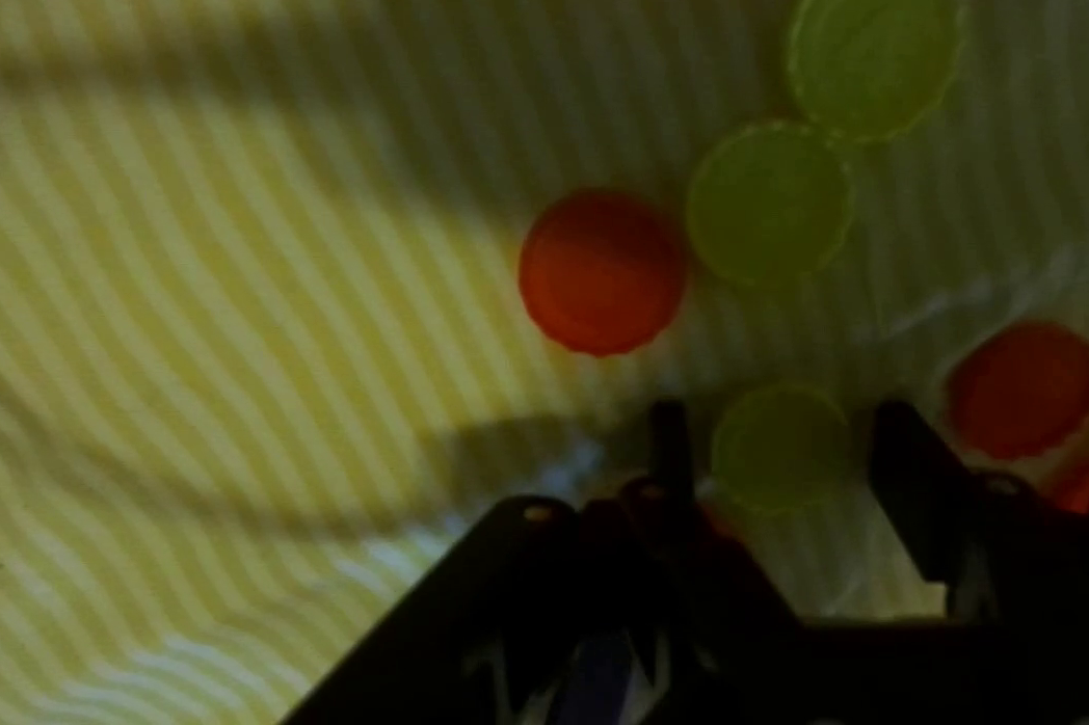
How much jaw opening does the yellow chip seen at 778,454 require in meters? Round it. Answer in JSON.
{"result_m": 0.03}
